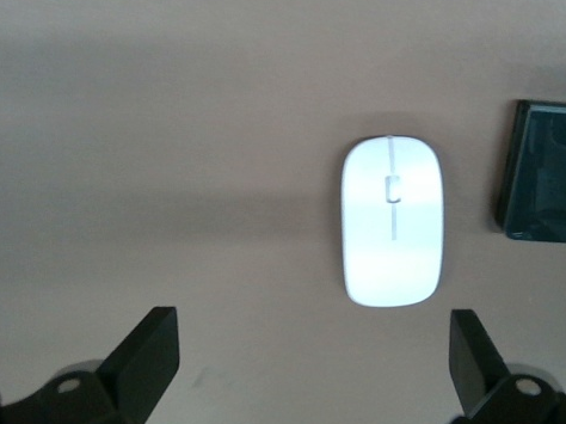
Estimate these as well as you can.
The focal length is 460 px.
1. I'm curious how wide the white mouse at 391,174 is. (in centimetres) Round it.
5 cm wide.
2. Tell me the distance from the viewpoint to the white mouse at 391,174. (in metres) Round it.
I'd say 0.25 m.
